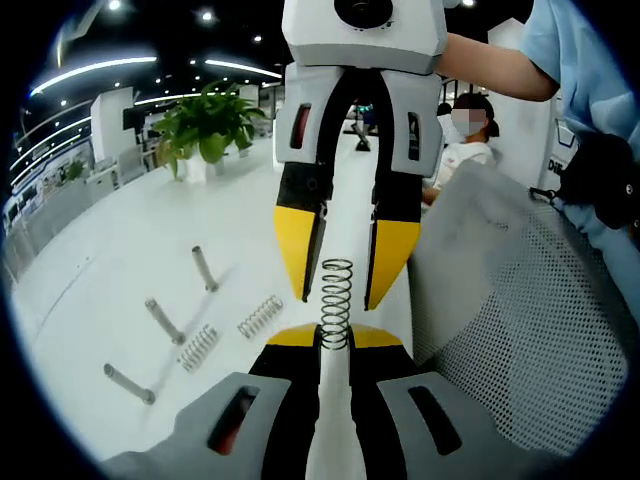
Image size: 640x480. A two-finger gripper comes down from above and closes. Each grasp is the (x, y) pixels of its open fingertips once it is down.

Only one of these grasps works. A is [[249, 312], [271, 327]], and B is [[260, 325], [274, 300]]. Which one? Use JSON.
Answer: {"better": "A", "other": "too_narrow"}

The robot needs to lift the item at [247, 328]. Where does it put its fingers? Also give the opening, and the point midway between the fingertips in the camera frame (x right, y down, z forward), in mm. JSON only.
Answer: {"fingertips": [[252, 308], [275, 325]], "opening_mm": 34, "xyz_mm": [-65, 83, 191]}

